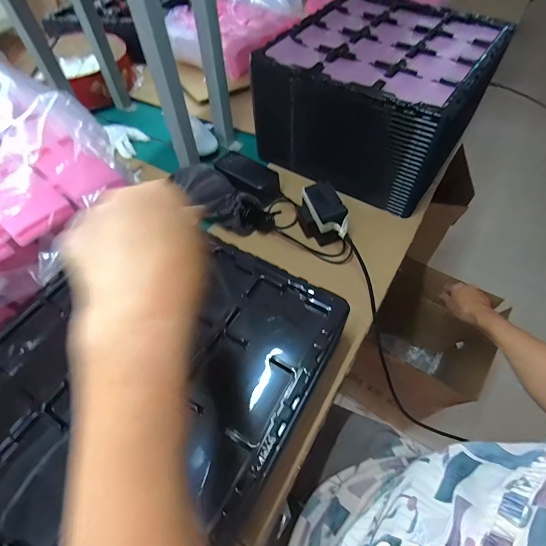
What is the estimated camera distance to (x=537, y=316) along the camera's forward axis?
4.413 ft

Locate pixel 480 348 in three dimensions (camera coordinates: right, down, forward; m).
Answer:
(0.546, 0.198, 0.839)

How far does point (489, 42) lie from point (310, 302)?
54.4 centimetres

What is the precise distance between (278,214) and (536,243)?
1268 millimetres

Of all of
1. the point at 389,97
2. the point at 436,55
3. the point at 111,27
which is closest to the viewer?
the point at 389,97

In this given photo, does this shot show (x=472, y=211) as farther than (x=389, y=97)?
Yes

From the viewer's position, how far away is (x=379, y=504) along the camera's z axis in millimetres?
311

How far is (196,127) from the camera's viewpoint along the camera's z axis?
0.689 metres

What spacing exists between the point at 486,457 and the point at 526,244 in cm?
134.3

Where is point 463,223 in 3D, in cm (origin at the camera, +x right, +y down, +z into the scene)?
(77.9, -20.1, 130.5)

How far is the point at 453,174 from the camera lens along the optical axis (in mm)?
988

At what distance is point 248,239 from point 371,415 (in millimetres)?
821

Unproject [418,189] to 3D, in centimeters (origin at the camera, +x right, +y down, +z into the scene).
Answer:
(23.1, -13.2, 50.7)

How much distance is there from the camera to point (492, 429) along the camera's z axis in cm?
91.4

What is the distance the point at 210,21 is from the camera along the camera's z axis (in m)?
0.530

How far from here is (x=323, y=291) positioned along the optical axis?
0.390 m

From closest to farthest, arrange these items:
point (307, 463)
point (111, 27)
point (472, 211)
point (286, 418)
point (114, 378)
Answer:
point (114, 378)
point (286, 418)
point (307, 463)
point (111, 27)
point (472, 211)

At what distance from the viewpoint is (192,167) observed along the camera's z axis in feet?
1.917

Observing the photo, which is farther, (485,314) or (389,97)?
(485,314)

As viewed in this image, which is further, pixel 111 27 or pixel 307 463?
pixel 111 27

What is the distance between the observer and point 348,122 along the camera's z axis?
18.78 inches

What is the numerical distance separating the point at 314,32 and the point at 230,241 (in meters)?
0.410

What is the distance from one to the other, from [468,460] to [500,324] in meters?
0.355
